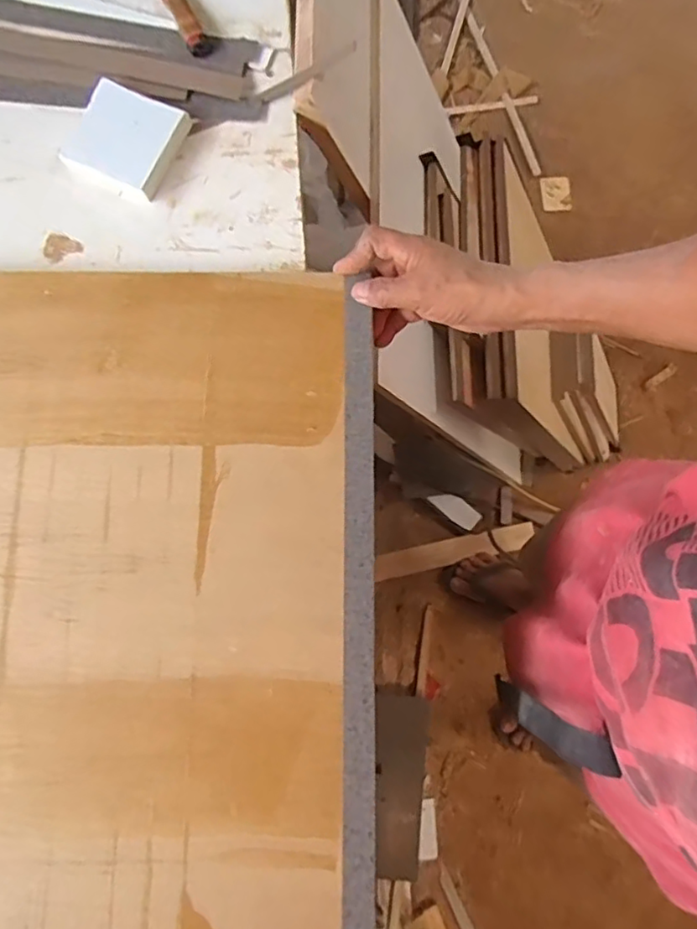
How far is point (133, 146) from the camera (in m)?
0.490
